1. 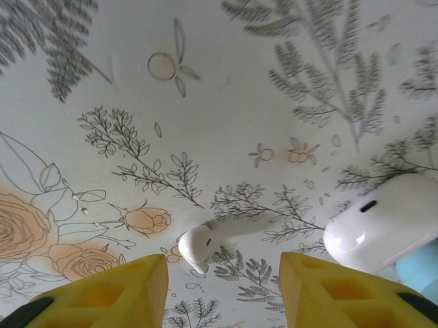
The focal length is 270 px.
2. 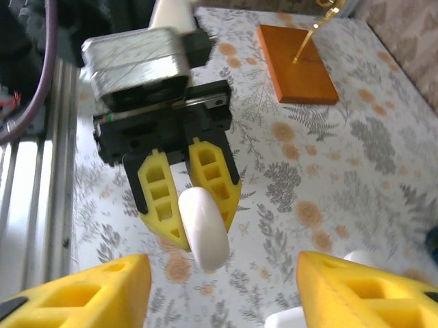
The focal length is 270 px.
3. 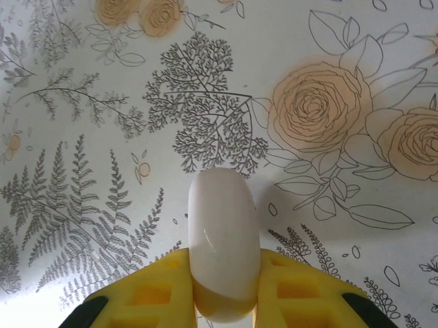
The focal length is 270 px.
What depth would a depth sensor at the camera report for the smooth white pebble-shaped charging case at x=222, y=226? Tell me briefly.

Estimated at 7.1 cm.

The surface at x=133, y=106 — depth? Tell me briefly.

Approximately 15.4 cm.

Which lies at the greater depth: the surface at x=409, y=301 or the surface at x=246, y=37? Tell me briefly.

The farther one is the surface at x=246, y=37.

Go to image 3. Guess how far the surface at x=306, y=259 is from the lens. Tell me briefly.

10.6 cm.

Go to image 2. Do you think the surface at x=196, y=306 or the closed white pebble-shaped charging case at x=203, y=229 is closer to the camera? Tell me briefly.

It looks like the closed white pebble-shaped charging case at x=203, y=229 is nearer.

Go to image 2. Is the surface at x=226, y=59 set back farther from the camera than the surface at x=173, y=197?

Yes.

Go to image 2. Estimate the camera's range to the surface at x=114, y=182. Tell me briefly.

Close to 35.1 cm.

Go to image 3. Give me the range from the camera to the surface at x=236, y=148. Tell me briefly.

Its depth is about 12.4 cm.

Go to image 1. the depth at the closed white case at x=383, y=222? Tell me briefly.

About 12.0 cm.

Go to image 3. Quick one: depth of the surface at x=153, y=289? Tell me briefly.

Its depth is about 7.2 cm.

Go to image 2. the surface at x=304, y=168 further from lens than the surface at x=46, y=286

Yes.

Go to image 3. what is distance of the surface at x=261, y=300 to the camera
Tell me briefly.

The camera is 6.7 cm from the surface at x=261, y=300.

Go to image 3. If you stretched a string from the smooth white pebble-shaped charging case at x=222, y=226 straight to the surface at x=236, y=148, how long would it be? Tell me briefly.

Straight line: 5.9 cm.

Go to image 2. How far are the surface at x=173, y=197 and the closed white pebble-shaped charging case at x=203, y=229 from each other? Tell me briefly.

3.0 cm

